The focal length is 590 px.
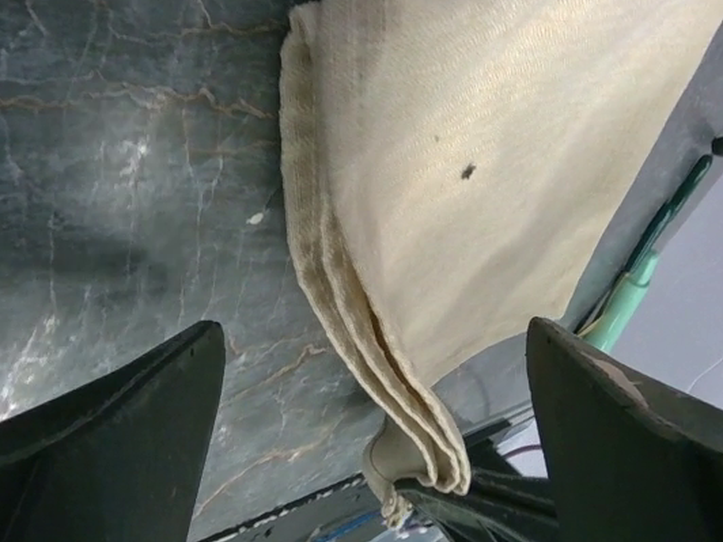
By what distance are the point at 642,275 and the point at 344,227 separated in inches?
20.98

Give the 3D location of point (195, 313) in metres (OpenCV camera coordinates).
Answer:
(-0.046, 0.012, 0.164)

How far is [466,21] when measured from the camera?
0.433ft

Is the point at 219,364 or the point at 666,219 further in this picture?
the point at 666,219

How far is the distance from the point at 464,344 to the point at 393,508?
0.359 ft

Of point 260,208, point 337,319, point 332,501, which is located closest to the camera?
point 260,208

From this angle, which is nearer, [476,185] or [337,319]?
[337,319]

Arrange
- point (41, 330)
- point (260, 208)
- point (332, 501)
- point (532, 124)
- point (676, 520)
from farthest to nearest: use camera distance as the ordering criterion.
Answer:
point (332, 501)
point (532, 124)
point (260, 208)
point (41, 330)
point (676, 520)

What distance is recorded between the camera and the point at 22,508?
0.067m

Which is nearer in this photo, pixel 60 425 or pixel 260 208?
pixel 60 425

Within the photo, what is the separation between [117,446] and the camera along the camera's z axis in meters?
0.090

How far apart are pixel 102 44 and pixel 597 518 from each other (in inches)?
4.60

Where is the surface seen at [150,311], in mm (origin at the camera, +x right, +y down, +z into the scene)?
(-54, 10, 151)

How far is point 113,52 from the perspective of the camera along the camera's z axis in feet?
0.338

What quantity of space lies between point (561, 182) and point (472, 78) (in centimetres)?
13.3

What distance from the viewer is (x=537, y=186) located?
0.840ft

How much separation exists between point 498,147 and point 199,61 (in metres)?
0.120

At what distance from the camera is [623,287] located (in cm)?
60.6

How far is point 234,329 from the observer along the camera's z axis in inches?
7.17

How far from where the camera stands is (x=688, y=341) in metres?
0.763

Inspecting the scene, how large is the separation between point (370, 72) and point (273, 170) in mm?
42

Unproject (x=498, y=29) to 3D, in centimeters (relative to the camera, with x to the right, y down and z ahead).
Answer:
(3.4, -6.1, 14.4)

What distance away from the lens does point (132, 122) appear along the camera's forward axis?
11.4cm
